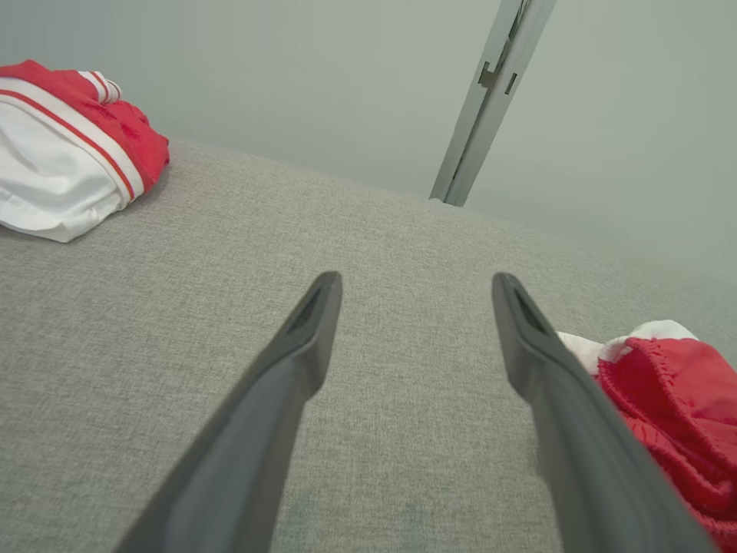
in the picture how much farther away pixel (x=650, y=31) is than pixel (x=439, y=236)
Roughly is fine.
192 mm farther.

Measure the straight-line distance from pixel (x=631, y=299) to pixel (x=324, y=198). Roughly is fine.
About 318 mm apart.

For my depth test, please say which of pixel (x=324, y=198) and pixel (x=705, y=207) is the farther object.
Pixel (x=705, y=207) is further.

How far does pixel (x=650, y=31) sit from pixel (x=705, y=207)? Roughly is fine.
Best guess: 424 mm.

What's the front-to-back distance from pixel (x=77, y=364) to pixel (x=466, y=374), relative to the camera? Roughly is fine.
Depth difference is 44 mm.

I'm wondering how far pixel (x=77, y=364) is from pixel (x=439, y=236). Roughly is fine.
274 mm

